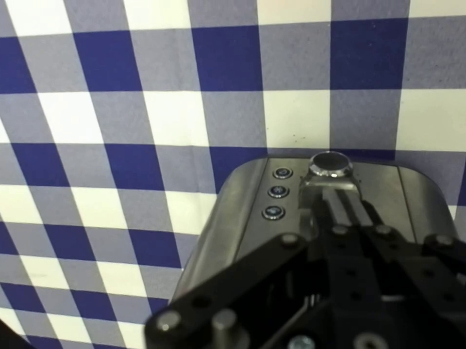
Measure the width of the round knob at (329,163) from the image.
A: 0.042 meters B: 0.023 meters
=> B
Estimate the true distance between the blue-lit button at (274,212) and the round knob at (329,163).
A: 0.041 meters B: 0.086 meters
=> A
